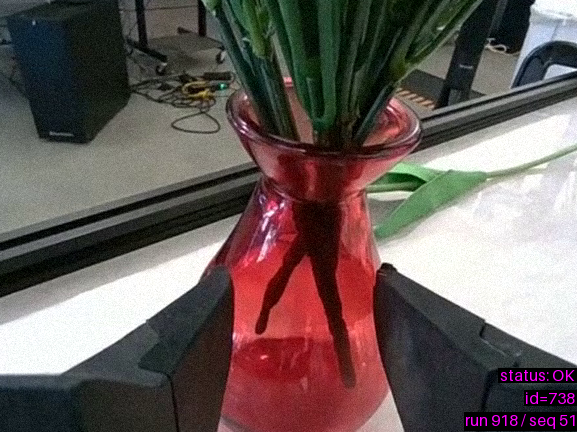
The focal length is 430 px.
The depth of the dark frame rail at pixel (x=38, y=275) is 7.3 inches.
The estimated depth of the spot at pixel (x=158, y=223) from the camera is 8.5 inches.
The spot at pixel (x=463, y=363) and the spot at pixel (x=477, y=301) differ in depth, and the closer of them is the spot at pixel (x=463, y=363).
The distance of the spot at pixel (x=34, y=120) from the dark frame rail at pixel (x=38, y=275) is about 86.9 inches.
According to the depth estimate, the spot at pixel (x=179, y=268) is 7.9 inches from the camera.
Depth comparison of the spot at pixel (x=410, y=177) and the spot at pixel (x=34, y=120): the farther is the spot at pixel (x=34, y=120).
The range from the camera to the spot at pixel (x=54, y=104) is 76.9 inches.
